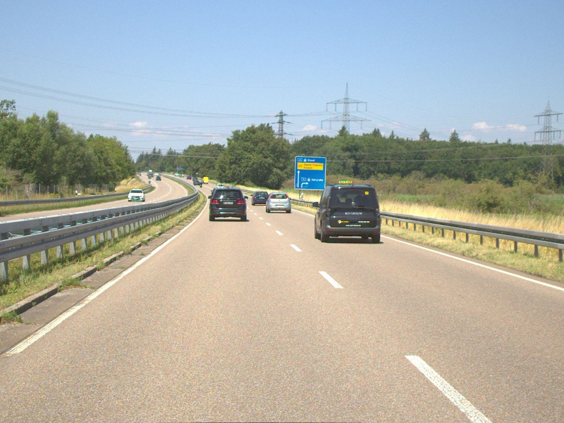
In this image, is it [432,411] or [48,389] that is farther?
[48,389]

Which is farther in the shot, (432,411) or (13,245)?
(13,245)

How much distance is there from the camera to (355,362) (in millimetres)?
10922

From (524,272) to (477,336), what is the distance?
11445 mm

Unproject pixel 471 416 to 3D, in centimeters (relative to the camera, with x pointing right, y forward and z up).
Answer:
(129, 830, -139)

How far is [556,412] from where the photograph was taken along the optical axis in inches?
337

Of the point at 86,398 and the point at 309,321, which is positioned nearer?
the point at 86,398

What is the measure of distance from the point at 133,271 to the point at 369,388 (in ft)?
43.5

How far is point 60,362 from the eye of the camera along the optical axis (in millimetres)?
10536

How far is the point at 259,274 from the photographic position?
2208 cm

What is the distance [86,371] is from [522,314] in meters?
7.12

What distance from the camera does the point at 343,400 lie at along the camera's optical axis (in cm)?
886

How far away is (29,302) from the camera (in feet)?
49.8

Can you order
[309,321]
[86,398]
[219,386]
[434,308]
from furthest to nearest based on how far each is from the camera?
[434,308], [309,321], [219,386], [86,398]

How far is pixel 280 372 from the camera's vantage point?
10249 millimetres

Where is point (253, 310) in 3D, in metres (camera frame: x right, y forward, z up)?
(-0.36, 15.45, -1.25)

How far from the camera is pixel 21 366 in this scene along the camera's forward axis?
33.6 feet

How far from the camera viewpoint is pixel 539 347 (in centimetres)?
1217

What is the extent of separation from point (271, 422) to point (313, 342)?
4.26 meters

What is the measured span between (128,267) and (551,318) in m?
10.6

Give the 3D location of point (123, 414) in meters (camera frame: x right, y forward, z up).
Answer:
(-1.07, 8.13, -1.36)

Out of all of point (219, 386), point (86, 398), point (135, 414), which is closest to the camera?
point (135, 414)

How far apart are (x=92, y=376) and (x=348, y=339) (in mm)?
3586
